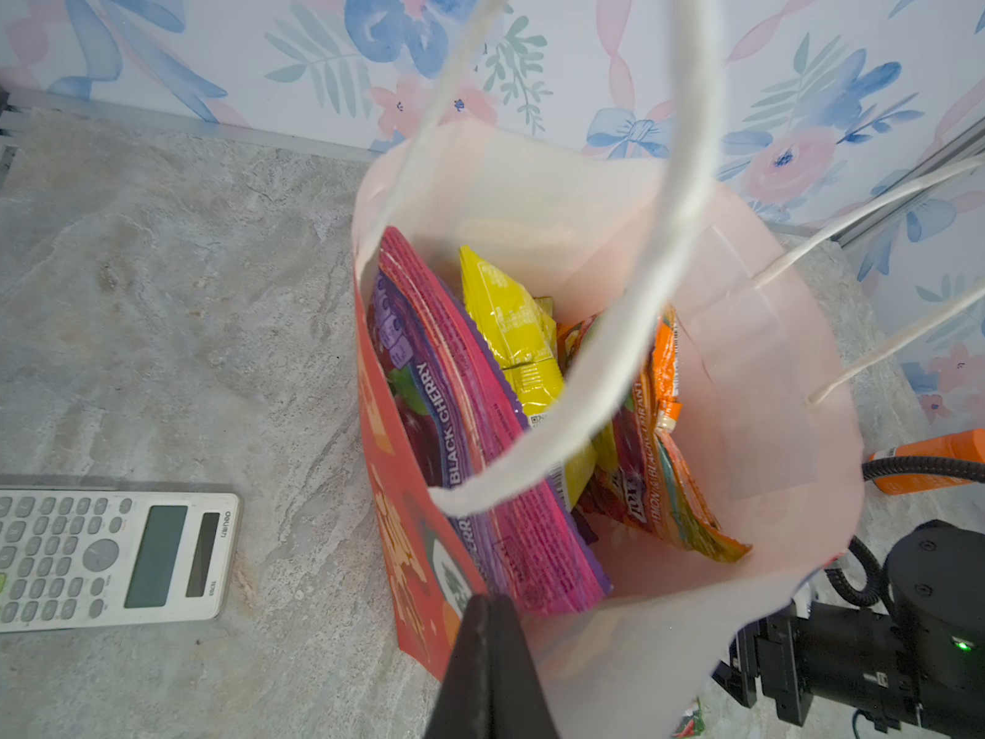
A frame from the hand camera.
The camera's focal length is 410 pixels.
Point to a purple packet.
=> column 476, row 447
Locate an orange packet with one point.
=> column 661, row 460
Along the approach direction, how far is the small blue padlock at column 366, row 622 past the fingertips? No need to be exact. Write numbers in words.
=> no small blue padlock visible
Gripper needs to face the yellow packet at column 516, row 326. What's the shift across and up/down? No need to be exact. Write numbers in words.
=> zero inches to the right, one inch up
